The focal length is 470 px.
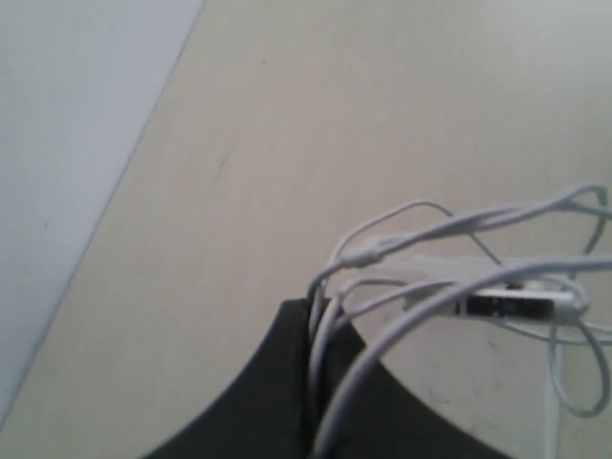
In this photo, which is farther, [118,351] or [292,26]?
[292,26]

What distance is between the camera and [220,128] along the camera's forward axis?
43.2cm

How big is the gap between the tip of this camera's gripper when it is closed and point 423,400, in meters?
0.138

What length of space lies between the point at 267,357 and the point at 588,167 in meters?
0.230

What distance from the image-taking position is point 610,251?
0.223 metres

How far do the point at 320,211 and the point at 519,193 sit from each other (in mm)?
124

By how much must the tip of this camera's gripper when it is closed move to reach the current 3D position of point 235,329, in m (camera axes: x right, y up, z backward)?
(-0.046, -0.047, -0.187)

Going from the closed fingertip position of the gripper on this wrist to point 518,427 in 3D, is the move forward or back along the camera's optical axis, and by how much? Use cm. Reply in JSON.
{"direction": "forward", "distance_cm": 8.5}

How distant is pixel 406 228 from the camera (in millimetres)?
283

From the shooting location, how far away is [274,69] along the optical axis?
437mm

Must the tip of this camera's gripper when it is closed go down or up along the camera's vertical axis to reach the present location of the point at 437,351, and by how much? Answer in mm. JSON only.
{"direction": "down", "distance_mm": 40}

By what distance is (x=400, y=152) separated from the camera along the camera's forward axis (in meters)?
0.315

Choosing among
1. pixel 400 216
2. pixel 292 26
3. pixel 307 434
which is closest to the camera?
pixel 307 434

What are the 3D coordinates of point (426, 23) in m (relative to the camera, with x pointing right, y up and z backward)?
(0.095, 0.144, -0.369)

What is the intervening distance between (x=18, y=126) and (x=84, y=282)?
14.2 cm

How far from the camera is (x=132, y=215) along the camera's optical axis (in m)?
0.429

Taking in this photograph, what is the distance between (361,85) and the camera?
1.207ft

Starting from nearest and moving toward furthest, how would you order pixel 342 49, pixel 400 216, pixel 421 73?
pixel 400 216
pixel 421 73
pixel 342 49

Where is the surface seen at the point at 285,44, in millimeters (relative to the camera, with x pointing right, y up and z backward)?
(-18, 156, -451)

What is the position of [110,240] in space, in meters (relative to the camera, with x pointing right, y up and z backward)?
(-0.174, -0.029, -0.426)

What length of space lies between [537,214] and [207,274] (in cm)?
22.0

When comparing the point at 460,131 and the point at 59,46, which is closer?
the point at 460,131

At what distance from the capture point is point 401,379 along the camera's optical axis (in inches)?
9.44

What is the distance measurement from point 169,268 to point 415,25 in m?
0.272

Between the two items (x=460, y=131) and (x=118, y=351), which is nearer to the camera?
(x=460, y=131)

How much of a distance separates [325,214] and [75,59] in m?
0.290

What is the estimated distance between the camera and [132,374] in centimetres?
33.0
